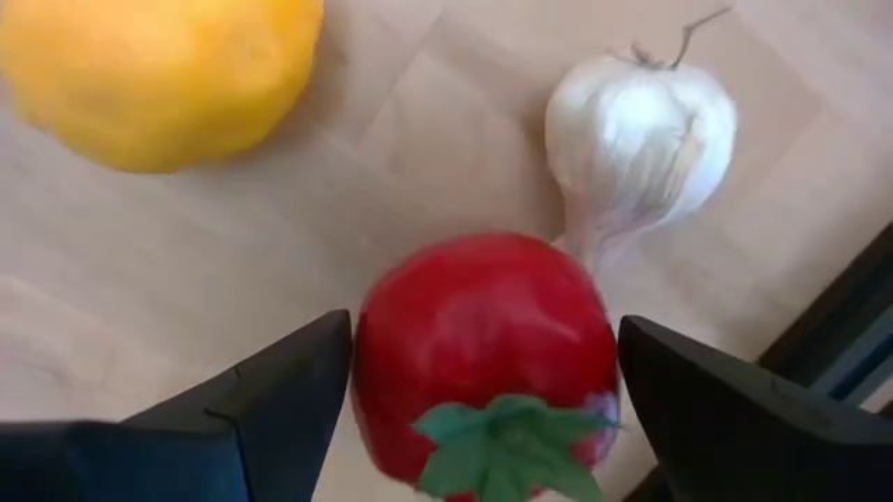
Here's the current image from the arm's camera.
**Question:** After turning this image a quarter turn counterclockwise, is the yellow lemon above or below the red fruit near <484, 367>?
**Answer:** Below.

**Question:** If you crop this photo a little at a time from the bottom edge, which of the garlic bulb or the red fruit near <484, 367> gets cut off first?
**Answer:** The red fruit.

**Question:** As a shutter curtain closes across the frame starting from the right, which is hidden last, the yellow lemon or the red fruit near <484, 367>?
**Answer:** The yellow lemon.

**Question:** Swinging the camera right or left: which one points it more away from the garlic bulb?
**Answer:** Left.

